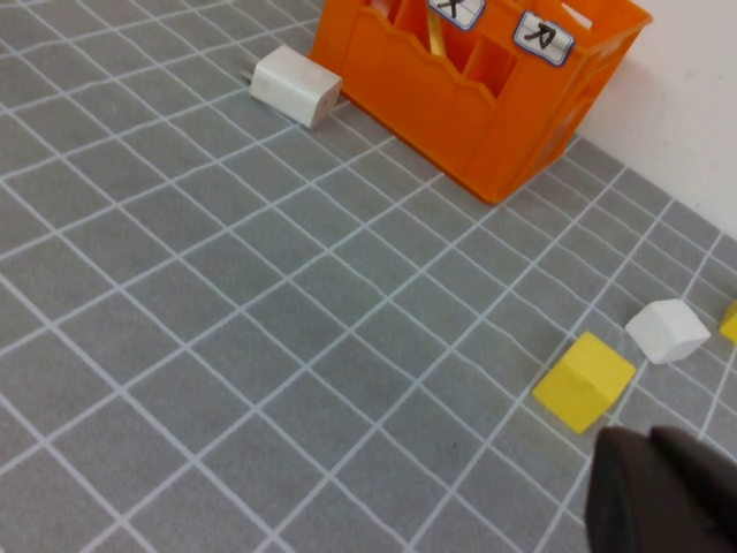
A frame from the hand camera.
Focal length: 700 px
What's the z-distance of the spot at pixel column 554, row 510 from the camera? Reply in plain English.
Roughly 14.3 in from the viewpoint.
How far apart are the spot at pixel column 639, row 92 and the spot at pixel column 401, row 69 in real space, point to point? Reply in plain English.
roughly 9.1 in
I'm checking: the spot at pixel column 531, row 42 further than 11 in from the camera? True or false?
True.
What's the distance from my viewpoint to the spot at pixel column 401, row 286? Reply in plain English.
About 17.2 in from the camera.
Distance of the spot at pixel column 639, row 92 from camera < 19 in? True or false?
False.
